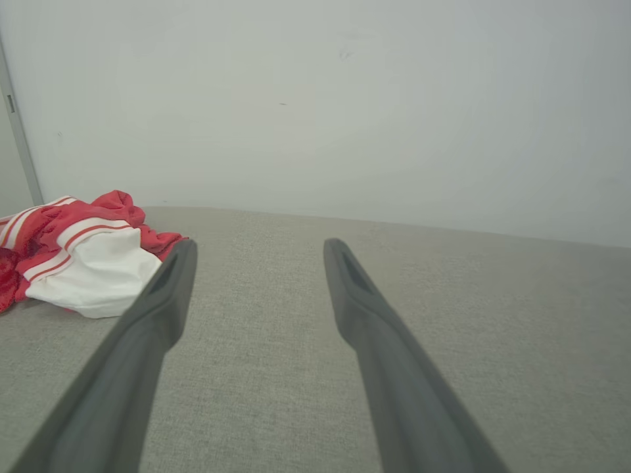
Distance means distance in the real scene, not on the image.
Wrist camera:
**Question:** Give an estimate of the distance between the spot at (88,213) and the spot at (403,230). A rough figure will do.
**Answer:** 42 cm.

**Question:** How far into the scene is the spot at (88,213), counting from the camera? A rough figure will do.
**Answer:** 29 cm.

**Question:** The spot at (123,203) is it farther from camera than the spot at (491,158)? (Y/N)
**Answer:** N.

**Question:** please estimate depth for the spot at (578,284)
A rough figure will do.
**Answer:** 41 cm.

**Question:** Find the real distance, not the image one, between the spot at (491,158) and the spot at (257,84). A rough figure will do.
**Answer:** 47 cm.

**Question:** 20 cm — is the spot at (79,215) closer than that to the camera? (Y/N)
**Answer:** N.

